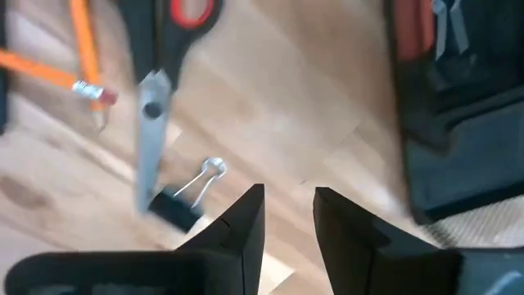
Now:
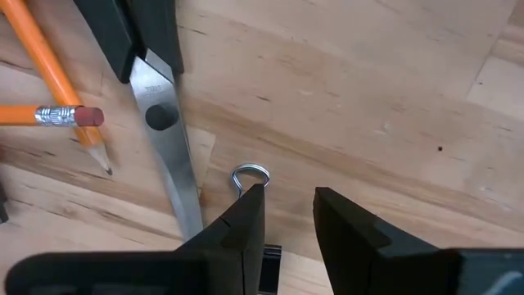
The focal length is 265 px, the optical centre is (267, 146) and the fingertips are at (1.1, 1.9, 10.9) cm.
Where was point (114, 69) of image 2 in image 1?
[135, 72]
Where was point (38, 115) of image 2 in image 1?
[75, 85]
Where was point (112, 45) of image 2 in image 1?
[140, 56]
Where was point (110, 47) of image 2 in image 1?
[137, 59]
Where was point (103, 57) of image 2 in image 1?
[127, 58]
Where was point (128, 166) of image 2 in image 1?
[115, 129]
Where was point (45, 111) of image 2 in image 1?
[81, 84]
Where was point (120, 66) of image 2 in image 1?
[140, 72]
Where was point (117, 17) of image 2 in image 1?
[149, 41]
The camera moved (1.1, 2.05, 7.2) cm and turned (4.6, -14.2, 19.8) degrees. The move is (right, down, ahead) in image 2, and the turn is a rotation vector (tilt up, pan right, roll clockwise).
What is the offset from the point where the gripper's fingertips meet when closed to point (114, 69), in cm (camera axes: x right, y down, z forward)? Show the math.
In image 1: (135, 72)
Lens distortion: small
Without the rotation = (135, 72) rotated by (-4.6, 14.2, -19.8) degrees = (198, 133)
Parallax in x = 198 - 114 = 84 px
Pixels from centre = 198 - 267 = -69 px
Depth = (focal length * move right - pixels from centre * move ahead) / parallax = (265 * 1.1 - (-69) * 7.2) / 84 = (291.5 - (-496.8)) / 84 = 788.3 / 84 = 9.4 cm
Right of the camera = (x - centre x) * depth / focal length = (114 - 267) * 9.4 / 265 = -5.4 cm
Down from the camera = (y - centre y) * depth / focal length = (69 - 146) * 9.4 / 265 = -2.7 cm
From the fingertips = (right, down, depth) - fingertips = (-5.4, -2.7, 9.4) - (1.1, 1.9, 10.9) = (-6.5, -4.6, -1.5) cm
Between the fingers? no
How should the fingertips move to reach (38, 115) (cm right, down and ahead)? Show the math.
In image 1: (75, 85)
Lens distortion: small
Without the rotation = (75, 85) rotated by (-4.6, 14.2, -19.8) degrees = (157, 162)
Parallax in x = 157 - 38 = 119 px
Pixels from centre = 157 - 267 = -110 px
Depth = (focal length * move right - pixels from centre * move ahead) / parallax = (265 * 1.1 - (-110) * 7.2) / 119 = (291.5 - (-792)) / 119 = 1083.5 / 119 = 9.1 cm
Right of the camera ≈ -8.0 cm
Down from the camera ≈ -1.1 cm
From the fingertips = (right, down, depth) - fingertips = (-8.0, -1.1, 9.1) - (1.1, 1.9, 10.9) = (-9.1, -3.0, -1.8) cm
Between the fingers? no
